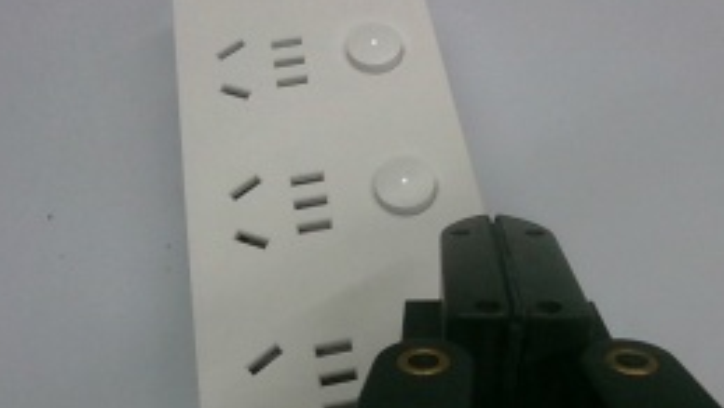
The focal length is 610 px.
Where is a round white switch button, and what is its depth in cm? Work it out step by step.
Location: (375, 51)
Opposite edges: (348, 48), (403, 48)
Size in pixels = 403 − 348 = 55 px
Actual size ≈ 1.4 cm
Depth = focal length × actual size / size in pixels = 610 × 1.4 / 55 = 15.5 cm
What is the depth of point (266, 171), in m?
0.144
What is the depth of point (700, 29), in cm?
20.9
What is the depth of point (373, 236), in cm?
13.8
